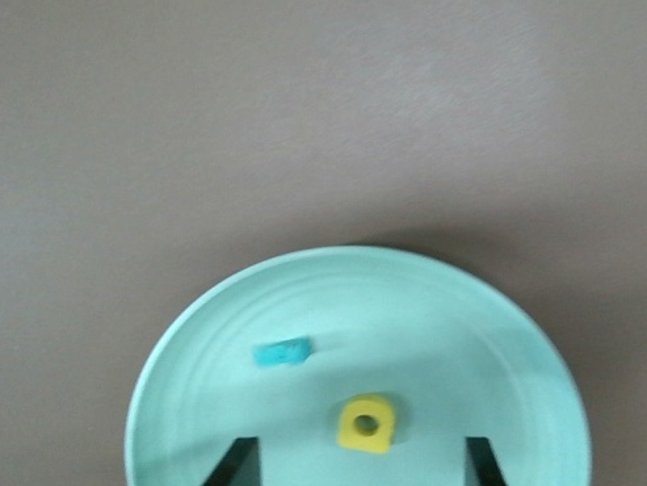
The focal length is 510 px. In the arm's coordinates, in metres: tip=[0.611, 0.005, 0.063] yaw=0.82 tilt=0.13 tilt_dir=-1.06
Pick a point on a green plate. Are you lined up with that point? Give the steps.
Green plate: at (403, 326)
Going straight down, the gripper lands at: (376, 378)
Gap right in the image ~ 0.012 m
Gap up in the image ~ 0.024 m
Image right, in the arm's axes = (cos(yaw), sin(yaw)) = (cos(0.82), sin(0.82)) = (0.682, 0.731)
Image up, in the arm's axes = (-sin(yaw), cos(yaw)) = (-0.731, 0.682)
Move = gap right * image right + gap up * image up = 0.012 * (0.682, 0.731) + 0.024 * (-0.731, 0.682) = (-0.009, 0.025) m
Goal = tip + move = (0.611, 0.005) + (-0.009, 0.025) = (0.602, 0.030) m
Distance to move = sqrt((-0.009)**2 + 0.025**2) = 0.027 m
Lined up (within 0.02 m)? 0.027 >= 0.02, so no
